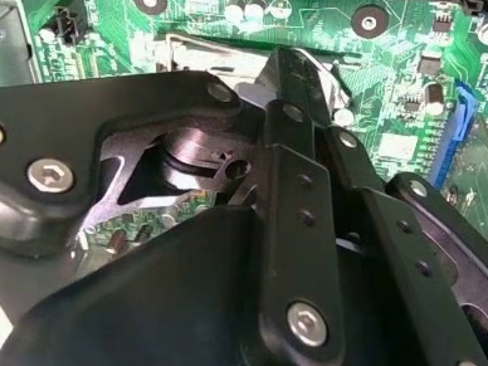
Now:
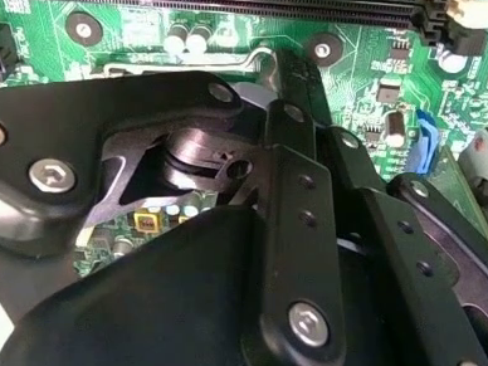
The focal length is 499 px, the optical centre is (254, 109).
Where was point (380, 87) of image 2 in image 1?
[421, 59]
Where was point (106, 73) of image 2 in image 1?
[166, 42]
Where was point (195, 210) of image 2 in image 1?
hidden
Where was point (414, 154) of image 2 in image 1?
[451, 122]
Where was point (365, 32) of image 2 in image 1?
[410, 5]
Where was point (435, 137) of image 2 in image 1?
[472, 106]
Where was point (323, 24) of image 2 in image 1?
out of view
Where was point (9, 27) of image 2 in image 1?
out of view
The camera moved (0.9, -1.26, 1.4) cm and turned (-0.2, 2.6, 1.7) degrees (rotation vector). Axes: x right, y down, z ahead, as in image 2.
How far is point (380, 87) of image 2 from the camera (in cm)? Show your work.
Same point in image 1: (421, 59)
Lens distortion: small
With the camera's turn undone = (421, 59) rotated by (0.2, -2.6, -1.7) degrees = (395, 53)
Shift in y = 53 - 87 = -34 px
Pixels from centre = 53 - 109 = -56 px
Depth = (focal length * move down - pixels from centre * move ahead) / shift = (499 * (-1.26) - (-56) * 1.4) / (-34) = (-628.74 - (-78.4)) / (-34) = -550.34 / (-34) = 16.2 cm
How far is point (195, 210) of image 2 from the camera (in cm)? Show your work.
Same point in image 1: hidden, so can't triangulate
Estimated depth: about 19.6 cm
